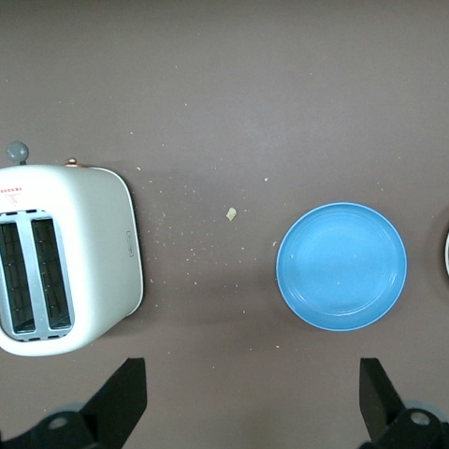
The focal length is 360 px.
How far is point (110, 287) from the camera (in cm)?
45.0
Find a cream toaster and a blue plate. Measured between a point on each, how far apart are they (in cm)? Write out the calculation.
Cream toaster: at (59, 259), depth ≈ 42.4 cm
Blue plate: at (341, 262), depth ≈ 56.4 cm
Gap in the image plane ≈ 35.8 cm
Depth gap = 56.4 − 42.4 = 14.0 cm
Total distance = √(gap in the image plane² + depth gap²) = √(35.8² + 14.0²) = 38.4 cm
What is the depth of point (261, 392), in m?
0.590
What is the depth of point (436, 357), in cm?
58.3
